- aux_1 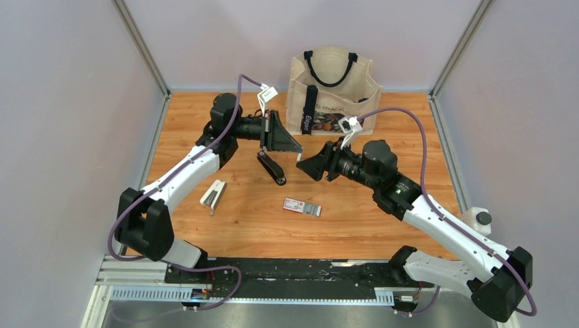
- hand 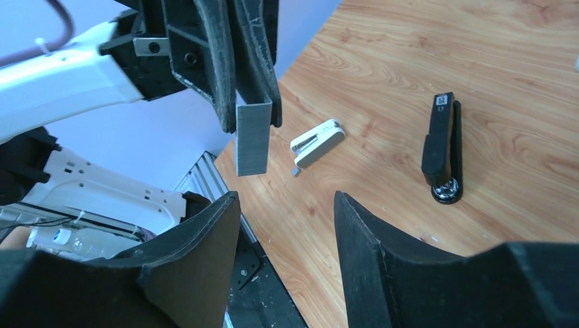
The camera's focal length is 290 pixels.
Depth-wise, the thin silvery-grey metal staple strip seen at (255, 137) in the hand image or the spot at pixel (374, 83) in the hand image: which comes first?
the thin silvery-grey metal staple strip seen at (255, 137) in the hand image
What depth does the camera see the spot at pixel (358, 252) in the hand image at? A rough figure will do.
around 90mm
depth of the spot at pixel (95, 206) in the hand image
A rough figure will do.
around 392mm
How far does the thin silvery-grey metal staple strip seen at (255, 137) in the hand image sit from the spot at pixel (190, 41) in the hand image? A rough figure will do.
around 80mm
